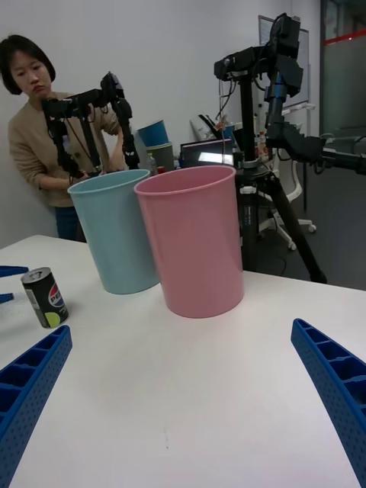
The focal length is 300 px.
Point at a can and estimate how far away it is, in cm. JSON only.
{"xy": [45, 297], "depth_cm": 52.8}
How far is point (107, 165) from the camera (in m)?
1.592
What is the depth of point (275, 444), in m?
0.298
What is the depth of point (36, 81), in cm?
122.4
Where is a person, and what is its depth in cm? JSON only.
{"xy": [39, 145], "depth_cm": 137.7}
